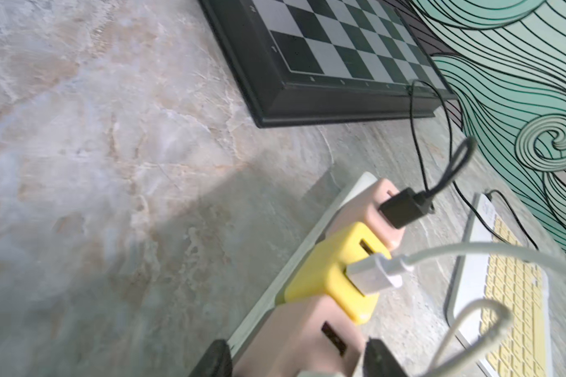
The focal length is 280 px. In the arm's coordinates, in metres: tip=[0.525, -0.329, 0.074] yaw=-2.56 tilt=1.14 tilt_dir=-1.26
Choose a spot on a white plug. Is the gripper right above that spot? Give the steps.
White plug: pixel (374, 274)
Spot straight below the gripper: (297, 352)
Offset right in the picture ~ 0.029 m
Offset up in the picture ~ 0.026 m
Picture right, in the arm's axes = (cos(yaw), sin(yaw)) = (cos(-2.56), sin(-2.56)) = (-0.836, -0.549)
Picture up, in the arm's axes = (-sin(yaw), cos(yaw)) = (0.549, -0.836)
Move = offset right * picture right + offset up * picture up = 0.029 * (-0.836, -0.549) + 0.026 * (0.549, -0.836) = (-0.010, -0.038) m
New position = tip + move = (0.525, -0.329) + (-0.010, -0.038) = (0.515, -0.367) m
Length of the move = sqrt((-0.010)**2 + (-0.038)**2) = 0.039 m
Lined up (within 0.02 m)? 0.039 >= 0.02, so no
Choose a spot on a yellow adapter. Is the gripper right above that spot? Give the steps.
Yellow adapter: pixel (319, 277)
Spot straight below the gripper: (297, 352)
Offset right in the picture ~ 0.013 m
Offset up in the picture ~ 0.027 m
Picture right, in the arm's axes = (cos(yaw), sin(yaw)) = (cos(-2.56), sin(-2.56)) = (-0.836, -0.549)
Picture up, in the arm's axes = (-sin(yaw), cos(yaw)) = (0.549, -0.836)
Move = offset right * picture right + offset up * picture up = 0.013 * (-0.836, -0.549) + 0.027 * (0.549, -0.836) = (0.004, -0.030) m
New position = tip + move = (0.525, -0.329) + (0.004, -0.030) = (0.529, -0.359) m
Length of the move = sqrt(0.004**2 + (-0.030)**2) = 0.030 m
Lined up (within 0.02 m)? 0.030 >= 0.02, so no
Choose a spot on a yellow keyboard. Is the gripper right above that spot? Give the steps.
Yellow keyboard: pixel (518, 361)
Spot straight below the gripper: (297, 352)
Offset right in the picture ~ 0.288 m
Offset up in the picture ~ 0.013 m (measured in the arm's xy plane; from this camera angle, the point appears below the landing spot)
Picture right, in the arm's axes = (cos(yaw), sin(yaw)) = (cos(-2.56), sin(-2.56)) = (-0.836, -0.549)
Picture up, in the arm's axes = (-sin(yaw), cos(yaw)) = (0.549, -0.836)
Move = offset right * picture right + offset up * picture up = 0.288 * (-0.836, -0.549) + 0.013 * (0.549, -0.836) = (-0.234, -0.169) m
New position = tip + move = (0.525, -0.329) + (-0.234, -0.169) = (0.291, -0.498) m
Length of the move = sqrt((-0.234)**2 + (-0.169)**2) = 0.289 m
Lined up (within 0.02 m)? 0.289 >= 0.02, so no
